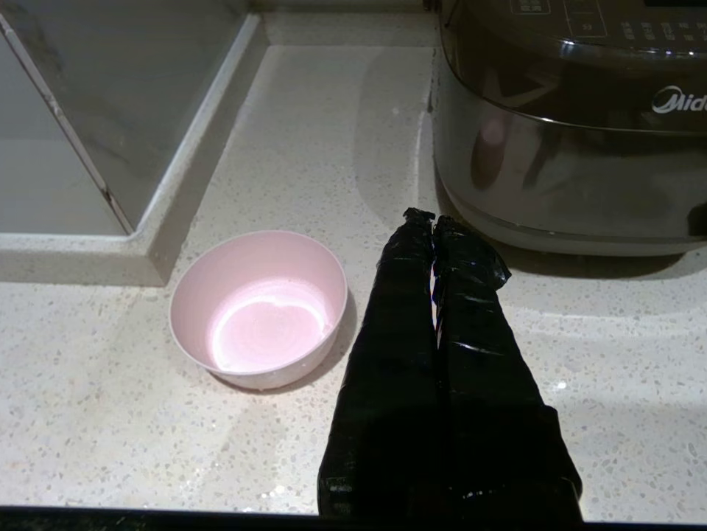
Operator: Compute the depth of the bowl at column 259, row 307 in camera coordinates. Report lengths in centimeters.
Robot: 36.9
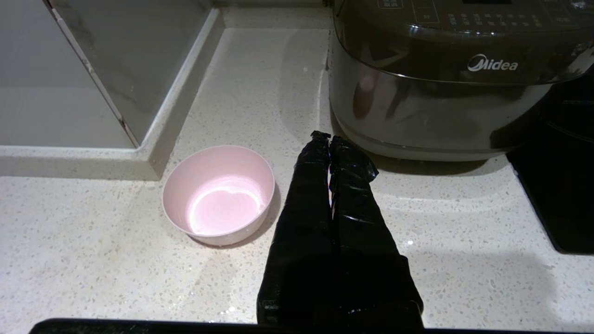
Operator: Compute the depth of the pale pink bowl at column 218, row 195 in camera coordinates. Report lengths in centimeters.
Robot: 36.3
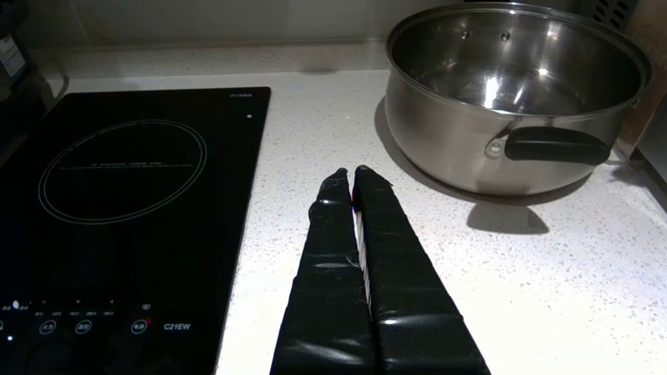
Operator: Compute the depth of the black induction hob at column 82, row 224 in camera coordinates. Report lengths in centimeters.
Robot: 37.5
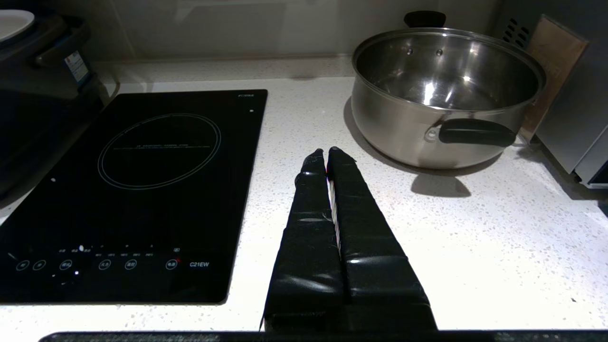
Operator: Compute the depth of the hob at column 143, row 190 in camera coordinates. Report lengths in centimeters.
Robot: 38.0
